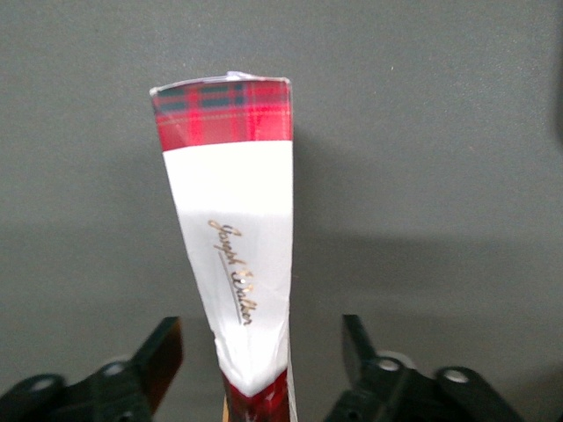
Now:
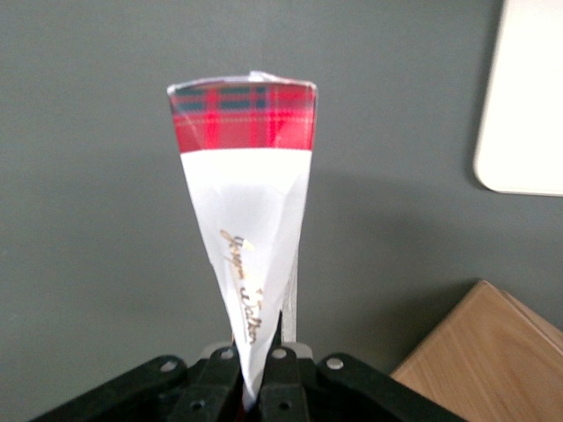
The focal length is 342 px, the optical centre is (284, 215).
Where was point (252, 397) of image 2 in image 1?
moved
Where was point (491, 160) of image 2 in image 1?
out of view
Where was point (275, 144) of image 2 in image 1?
moved
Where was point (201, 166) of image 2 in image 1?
moved
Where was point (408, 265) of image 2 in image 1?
[464, 342]
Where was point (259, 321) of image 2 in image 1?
moved
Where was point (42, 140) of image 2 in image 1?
out of view
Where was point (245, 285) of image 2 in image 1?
moved
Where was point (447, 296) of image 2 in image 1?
[548, 397]
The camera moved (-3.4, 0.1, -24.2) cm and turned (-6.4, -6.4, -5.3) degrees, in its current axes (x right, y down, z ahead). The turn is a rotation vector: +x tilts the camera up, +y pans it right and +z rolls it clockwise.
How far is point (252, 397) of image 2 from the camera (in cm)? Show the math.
Same point in image 1: it moved, so can't triangulate
Depth ≈ 11.2 cm
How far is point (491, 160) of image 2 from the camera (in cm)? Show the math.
Same point in image 1: out of view, so can't triangulate
Depth ≈ 40.0 cm
